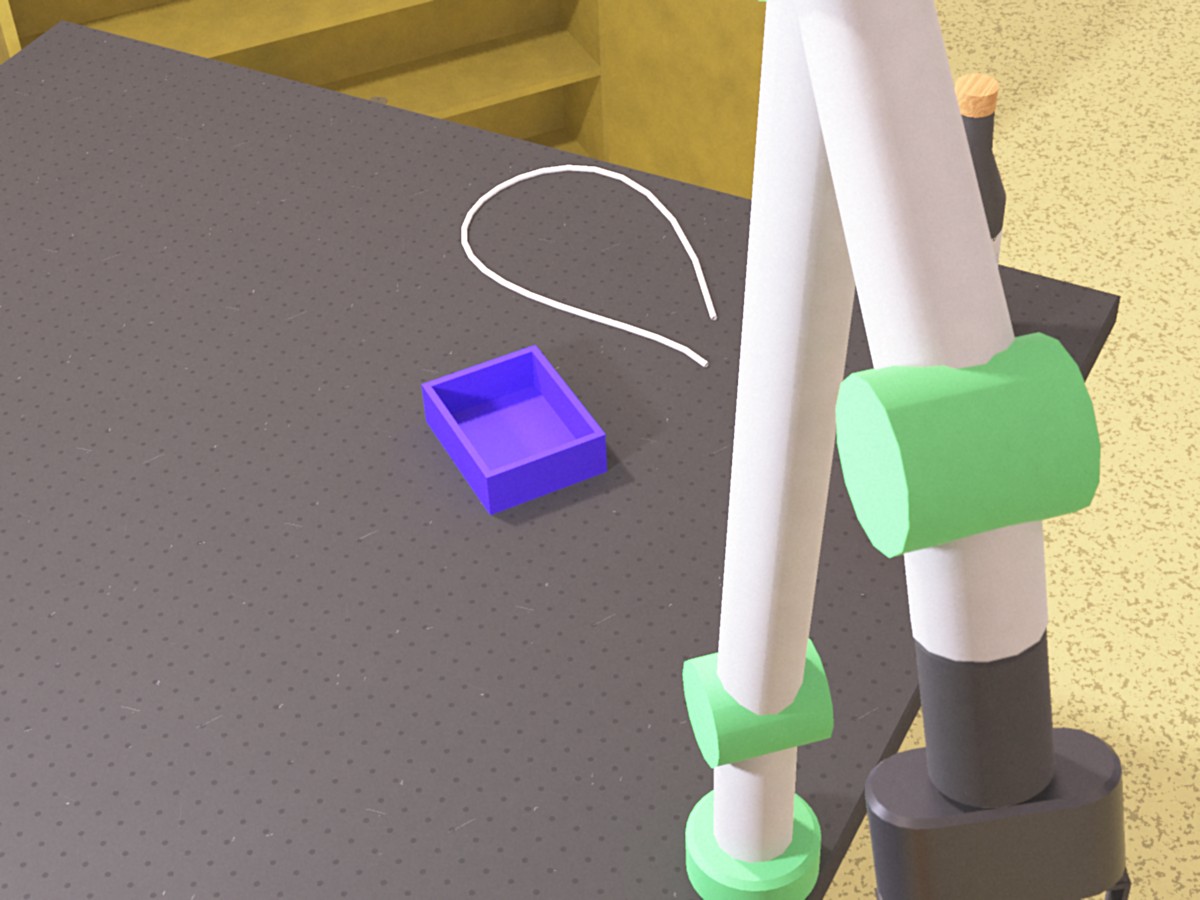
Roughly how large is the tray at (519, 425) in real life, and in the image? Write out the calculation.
True size ≈ 10.3 cm
Endpoints: (448, 452), (580, 403)
Apparent size = √((580 − 448)² + (452 − 403)²) = 141 px
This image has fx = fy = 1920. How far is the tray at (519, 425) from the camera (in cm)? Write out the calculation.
Distance from the camera = focal length × true size ÷ apparent size = 1920 × 10.3 ÷ 141 = 140.3 cm
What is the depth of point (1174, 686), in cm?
233.8
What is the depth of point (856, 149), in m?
0.630
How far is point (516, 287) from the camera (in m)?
1.566
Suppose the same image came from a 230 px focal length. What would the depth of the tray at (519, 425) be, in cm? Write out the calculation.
Distance from the camera = focal length × true size ÷ apparent size = 230 × 10.3 ÷ 141 = 16.8 cm
